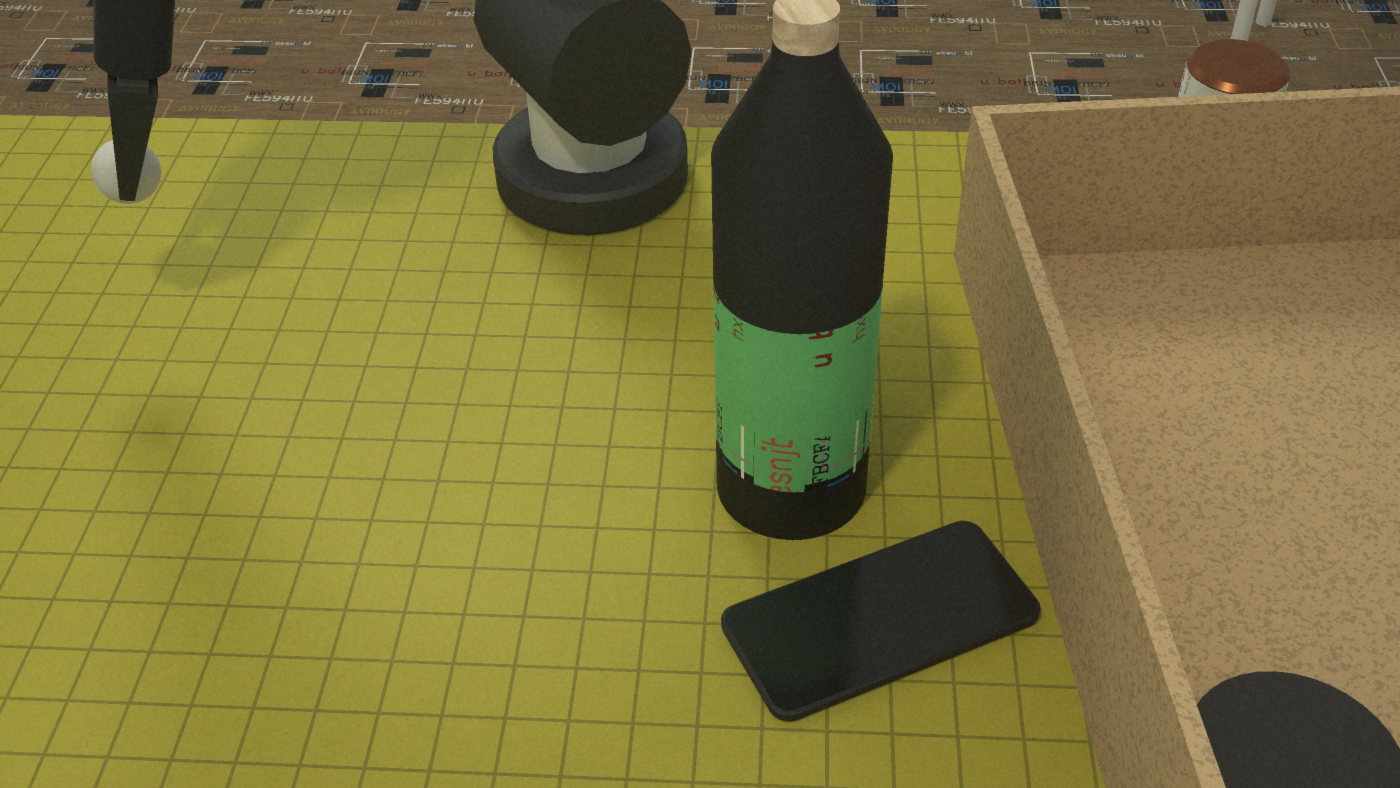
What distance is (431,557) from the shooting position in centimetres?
85.7

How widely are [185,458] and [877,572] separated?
0.422 m

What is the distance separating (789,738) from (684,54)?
48.0cm

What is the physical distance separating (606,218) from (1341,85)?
214.3 cm

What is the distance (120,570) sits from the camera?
2.805 feet

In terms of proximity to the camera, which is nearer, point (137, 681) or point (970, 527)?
point (137, 681)

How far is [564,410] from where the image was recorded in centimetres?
94.3

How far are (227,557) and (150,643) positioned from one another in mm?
66

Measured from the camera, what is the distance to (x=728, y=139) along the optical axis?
71.9 centimetres

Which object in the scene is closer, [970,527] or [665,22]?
[970,527]

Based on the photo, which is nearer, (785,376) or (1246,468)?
(785,376)

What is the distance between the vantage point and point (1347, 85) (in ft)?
9.045

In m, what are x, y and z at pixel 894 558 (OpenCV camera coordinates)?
(0.108, 0.091, 0.840)

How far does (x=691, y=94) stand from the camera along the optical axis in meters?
2.778

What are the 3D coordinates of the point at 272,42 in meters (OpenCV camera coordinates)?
(-0.830, -0.682, 2.943)

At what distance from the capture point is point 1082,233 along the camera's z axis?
3.376 feet

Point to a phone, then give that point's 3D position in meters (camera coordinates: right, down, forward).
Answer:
(877, 619), at (0.095, 0.120, 0.809)

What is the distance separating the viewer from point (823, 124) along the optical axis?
69.3 cm
